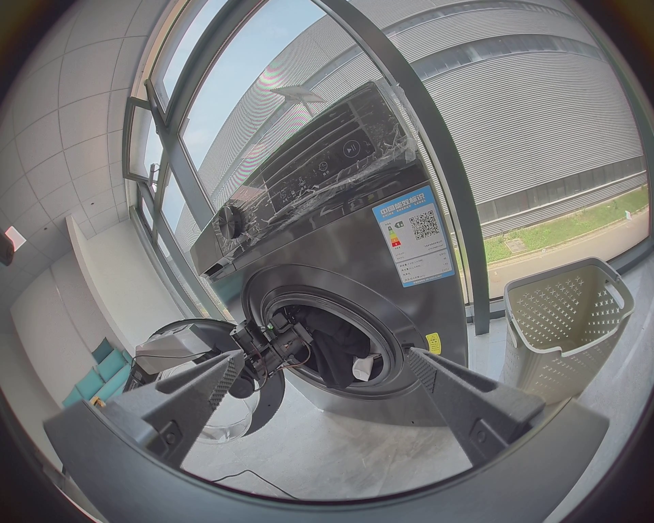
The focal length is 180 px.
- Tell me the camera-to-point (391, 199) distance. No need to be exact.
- approximately 0.17 m
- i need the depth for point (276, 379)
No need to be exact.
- approximately 0.47 m
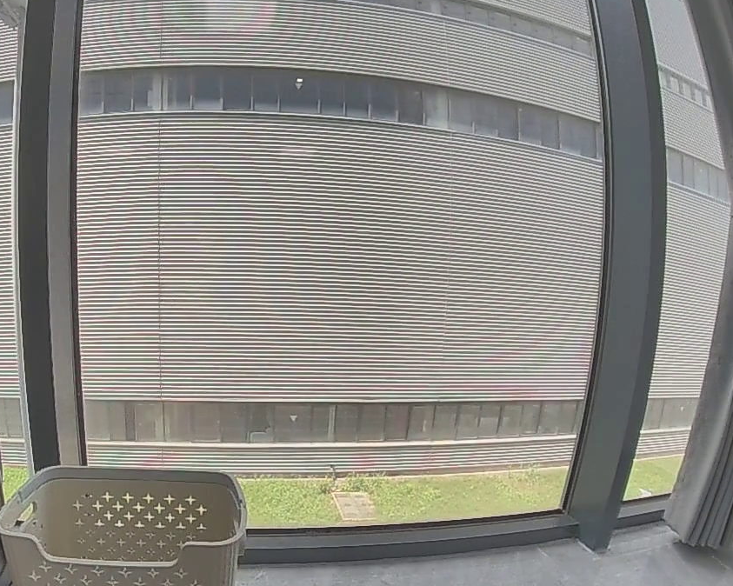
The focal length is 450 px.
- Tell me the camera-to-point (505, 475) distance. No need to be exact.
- approximately 1.27 m
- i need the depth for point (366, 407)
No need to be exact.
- approximately 1.12 m
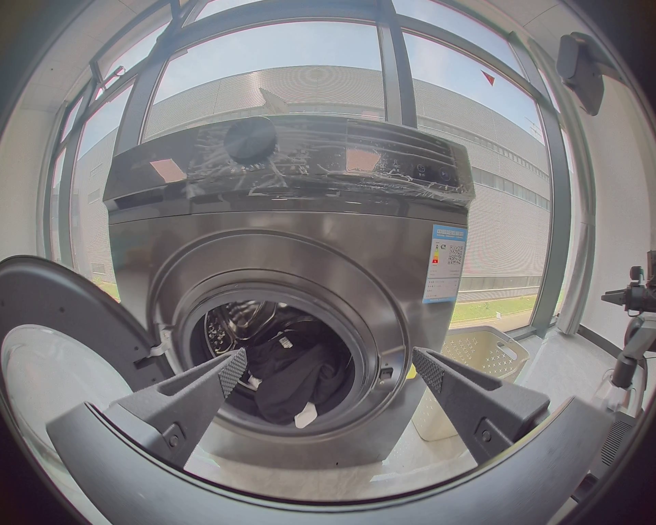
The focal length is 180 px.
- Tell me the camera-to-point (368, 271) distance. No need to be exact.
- approximately 0.22 m
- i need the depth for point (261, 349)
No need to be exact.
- approximately 0.39 m
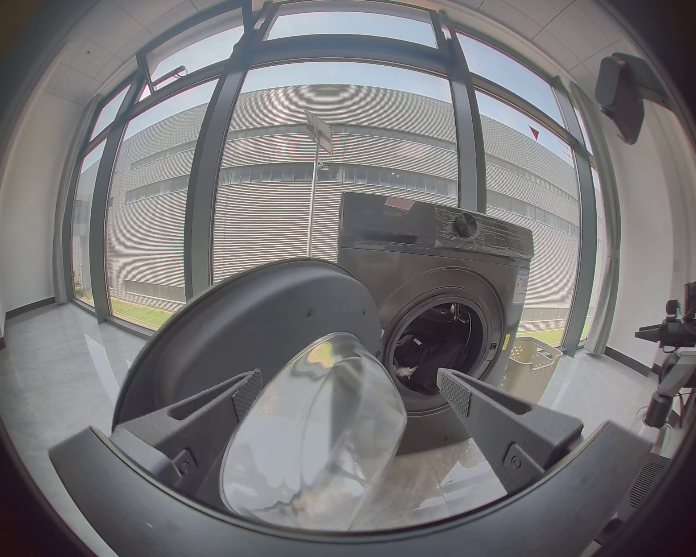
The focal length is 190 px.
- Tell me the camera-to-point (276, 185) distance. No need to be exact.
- approximately 0.93 m
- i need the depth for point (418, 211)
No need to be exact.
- approximately 0.39 m
